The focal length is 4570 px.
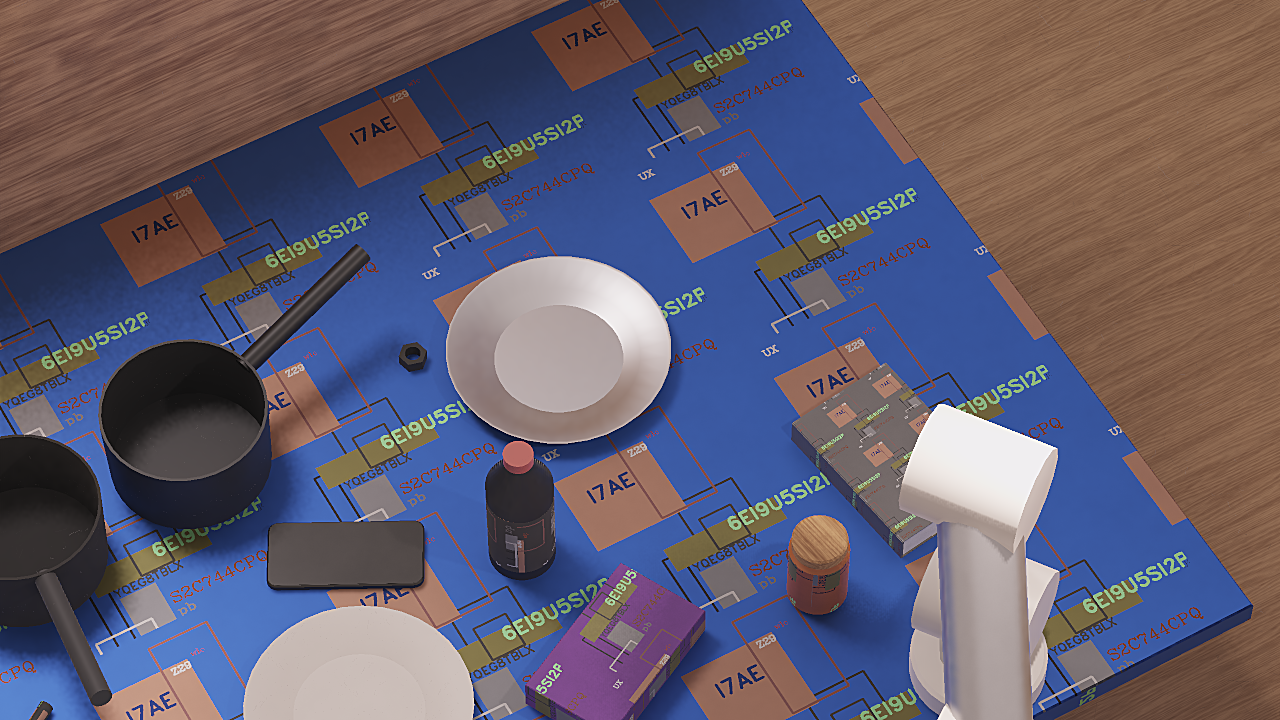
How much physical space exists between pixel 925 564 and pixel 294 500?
2.102 feet

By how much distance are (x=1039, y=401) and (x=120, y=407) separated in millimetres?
939

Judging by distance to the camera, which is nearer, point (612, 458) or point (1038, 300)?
point (612, 458)

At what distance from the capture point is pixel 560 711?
4458 millimetres

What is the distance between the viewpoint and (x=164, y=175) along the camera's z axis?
4.839 metres

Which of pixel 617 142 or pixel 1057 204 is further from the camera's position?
pixel 1057 204

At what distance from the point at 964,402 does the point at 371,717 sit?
2.306 ft

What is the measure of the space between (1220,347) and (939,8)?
0.610 metres

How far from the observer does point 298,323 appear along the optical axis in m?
4.622

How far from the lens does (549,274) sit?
4759 mm

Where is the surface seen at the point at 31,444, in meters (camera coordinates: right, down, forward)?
(-0.608, 0.084, 4.564)

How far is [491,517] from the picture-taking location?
14.762ft

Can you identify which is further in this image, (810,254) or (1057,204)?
(1057,204)

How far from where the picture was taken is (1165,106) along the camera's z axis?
5.713 metres

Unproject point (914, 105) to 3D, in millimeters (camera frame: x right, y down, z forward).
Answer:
(343, -318, 5714)

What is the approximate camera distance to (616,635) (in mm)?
4492

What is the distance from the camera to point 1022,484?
159.52 inches
